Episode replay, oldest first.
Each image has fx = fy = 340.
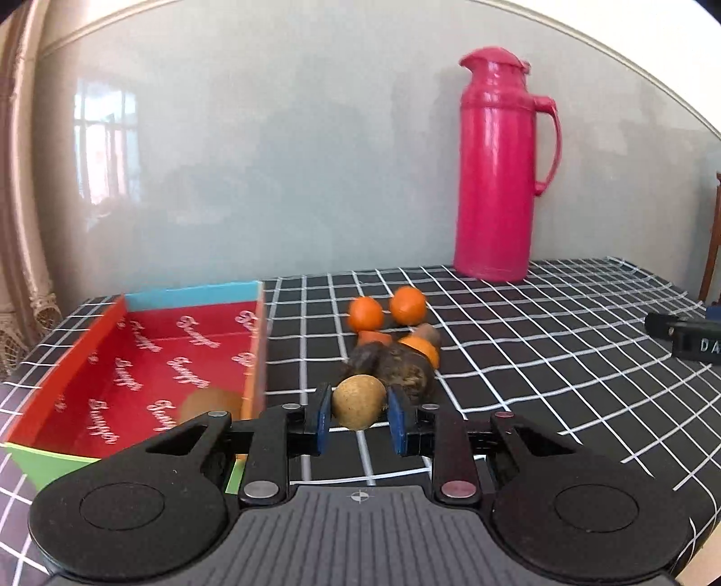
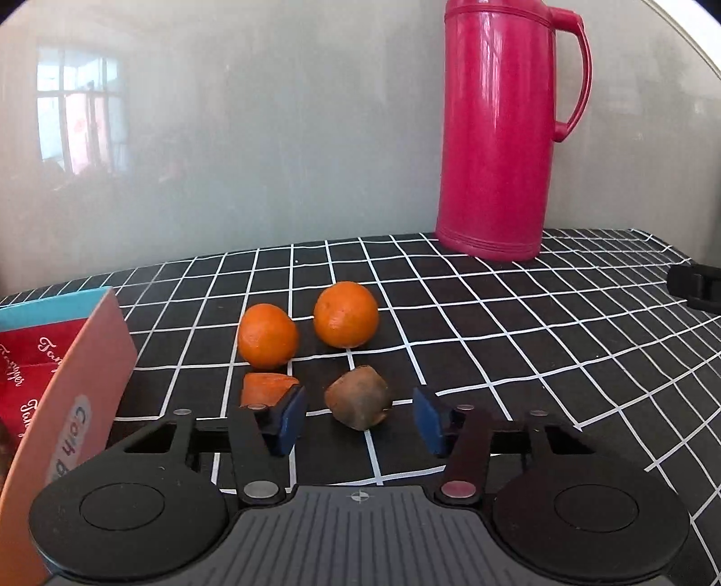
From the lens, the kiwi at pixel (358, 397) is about 6.0 in away.
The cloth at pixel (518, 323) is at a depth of 9.6 in.
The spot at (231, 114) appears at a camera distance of 12.6 in.
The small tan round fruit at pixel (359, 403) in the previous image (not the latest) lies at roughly 5.1 in from the camera.
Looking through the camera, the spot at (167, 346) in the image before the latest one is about 12.7 in away.
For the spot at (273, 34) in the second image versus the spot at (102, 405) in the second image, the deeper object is the spot at (273, 34) in the second image.
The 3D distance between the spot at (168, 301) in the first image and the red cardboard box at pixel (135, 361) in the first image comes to 3.0 in.
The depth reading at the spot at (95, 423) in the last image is 5.3 in.
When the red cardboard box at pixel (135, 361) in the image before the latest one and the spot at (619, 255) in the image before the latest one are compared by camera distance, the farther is the spot at (619, 255) in the image before the latest one.
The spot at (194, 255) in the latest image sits 15.5 in from the camera.
